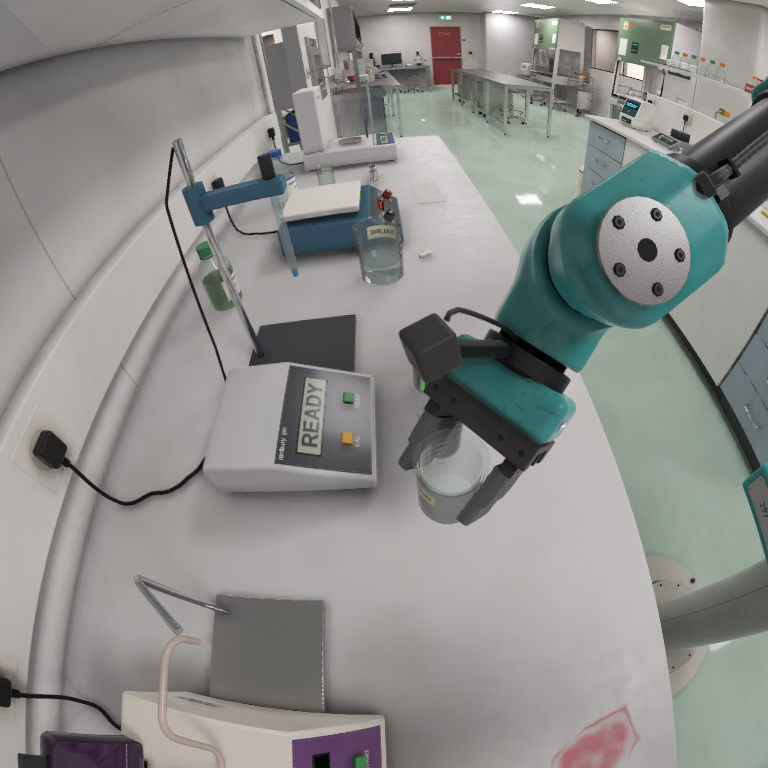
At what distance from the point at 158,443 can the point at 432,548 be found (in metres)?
0.429

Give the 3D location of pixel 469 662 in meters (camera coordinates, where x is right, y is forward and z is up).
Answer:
(0.085, 0.301, -0.277)

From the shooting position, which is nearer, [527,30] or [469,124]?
[469,124]

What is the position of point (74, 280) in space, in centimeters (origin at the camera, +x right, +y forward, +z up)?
(-47.5, 43.3, 15.9)

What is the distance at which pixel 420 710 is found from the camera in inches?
10.75

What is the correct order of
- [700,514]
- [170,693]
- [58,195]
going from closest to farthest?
[170,693] → [58,195] → [700,514]

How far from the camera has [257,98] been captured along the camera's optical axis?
1205 millimetres

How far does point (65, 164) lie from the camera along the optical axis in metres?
0.371

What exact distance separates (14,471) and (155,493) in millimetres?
206

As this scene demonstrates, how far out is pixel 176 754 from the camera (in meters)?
0.163

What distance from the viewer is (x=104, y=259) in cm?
50.1

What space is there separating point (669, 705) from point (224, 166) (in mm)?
1393

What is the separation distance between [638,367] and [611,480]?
1566mm

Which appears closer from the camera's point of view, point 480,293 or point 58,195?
point 58,195

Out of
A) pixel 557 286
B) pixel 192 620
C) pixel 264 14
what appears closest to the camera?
pixel 557 286

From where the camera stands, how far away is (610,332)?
177.5 cm

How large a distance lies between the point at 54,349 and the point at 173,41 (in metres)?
0.848

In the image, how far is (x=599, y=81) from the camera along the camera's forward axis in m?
5.257

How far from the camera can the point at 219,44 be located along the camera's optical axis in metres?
0.808

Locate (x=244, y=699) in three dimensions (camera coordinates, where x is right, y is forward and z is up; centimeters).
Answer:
(-14.5, 28.0, -32.7)

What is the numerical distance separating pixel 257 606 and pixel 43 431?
1.082 ft

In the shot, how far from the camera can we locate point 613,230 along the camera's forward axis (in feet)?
0.441

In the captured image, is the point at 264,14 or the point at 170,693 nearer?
the point at 170,693
